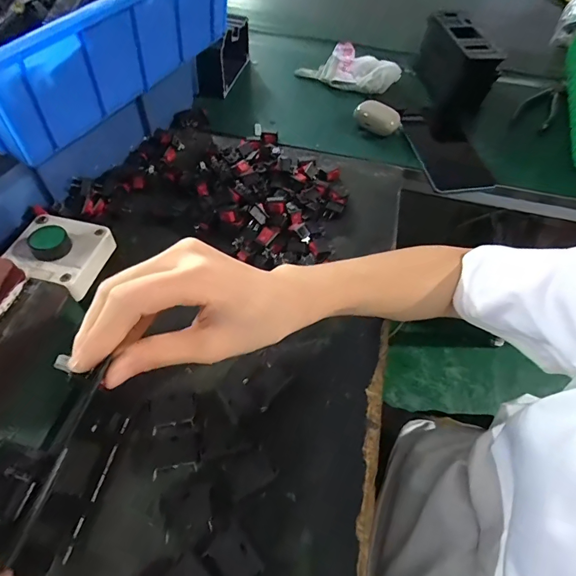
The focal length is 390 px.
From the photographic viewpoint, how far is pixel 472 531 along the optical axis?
1.122 feet

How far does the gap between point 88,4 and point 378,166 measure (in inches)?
12.74

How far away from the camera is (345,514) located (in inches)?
10.63

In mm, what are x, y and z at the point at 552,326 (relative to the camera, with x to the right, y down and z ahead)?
(185, 27, 274)

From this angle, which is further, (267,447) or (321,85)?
(321,85)

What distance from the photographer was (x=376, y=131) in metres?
0.510

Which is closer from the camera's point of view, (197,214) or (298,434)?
(298,434)

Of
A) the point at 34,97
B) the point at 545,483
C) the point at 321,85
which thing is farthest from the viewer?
the point at 321,85

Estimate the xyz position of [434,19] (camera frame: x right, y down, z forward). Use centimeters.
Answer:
(21.6, -39.5, 57.8)

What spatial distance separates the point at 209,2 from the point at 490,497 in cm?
53.0

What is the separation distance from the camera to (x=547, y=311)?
26.9cm

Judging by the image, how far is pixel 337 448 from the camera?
0.297m

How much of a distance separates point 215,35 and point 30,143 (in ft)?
0.778

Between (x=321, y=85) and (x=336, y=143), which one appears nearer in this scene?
(x=336, y=143)

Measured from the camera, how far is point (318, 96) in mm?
553

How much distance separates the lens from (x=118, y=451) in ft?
0.941

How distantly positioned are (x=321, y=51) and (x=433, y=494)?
0.649 meters

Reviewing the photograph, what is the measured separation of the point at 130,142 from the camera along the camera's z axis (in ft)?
1.469

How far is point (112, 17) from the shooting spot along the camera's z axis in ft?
0.992

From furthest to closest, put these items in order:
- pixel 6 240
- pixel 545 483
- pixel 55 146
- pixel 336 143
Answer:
pixel 336 143 > pixel 6 240 > pixel 55 146 > pixel 545 483

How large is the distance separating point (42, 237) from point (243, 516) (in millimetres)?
257

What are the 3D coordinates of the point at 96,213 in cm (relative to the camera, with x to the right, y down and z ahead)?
(-19.5, -7.6, 39.8)

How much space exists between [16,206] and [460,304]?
0.402 m
